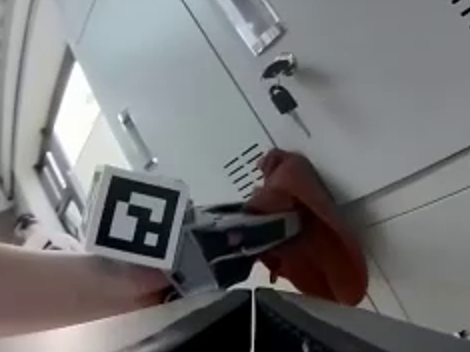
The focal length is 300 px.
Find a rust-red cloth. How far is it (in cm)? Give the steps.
Pixel: (325, 263)
Edges: (261, 261), (339, 212)
Size in pixels = √((339 - 261)² + (261 - 212)²) = 92 px
True size ≈ 8.6 cm
Depth = focal length × true size / size in pixels = 300 × 8.6 / 92 = 28.0 cm
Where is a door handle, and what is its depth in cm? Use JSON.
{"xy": [125, 117], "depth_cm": 46.7}
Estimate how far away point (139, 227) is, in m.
0.198
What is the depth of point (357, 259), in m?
0.251
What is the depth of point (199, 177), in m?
0.400
